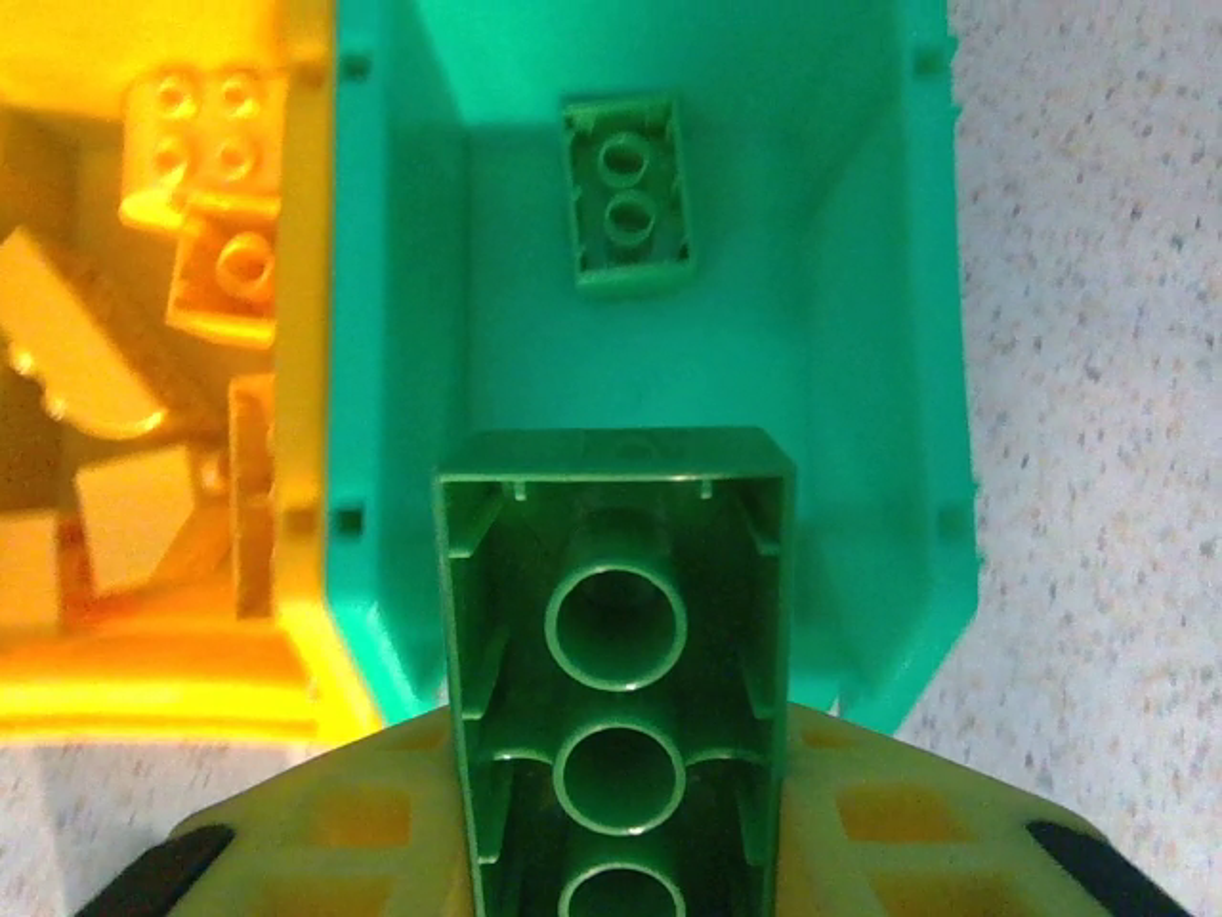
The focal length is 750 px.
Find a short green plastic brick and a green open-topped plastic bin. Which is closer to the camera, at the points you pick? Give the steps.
Short green plastic brick: pixel (617, 558), depth ≈ 6.8 cm
Green open-topped plastic bin: pixel (808, 325), depth ≈ 20.8 cm
Comparison: 6.8 < 20.8
Closer to the camera: short green plastic brick
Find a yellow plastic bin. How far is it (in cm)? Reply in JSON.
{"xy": [188, 600], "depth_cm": 19.6}
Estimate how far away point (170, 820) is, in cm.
21.6
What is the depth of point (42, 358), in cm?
18.8
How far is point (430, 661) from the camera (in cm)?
17.2
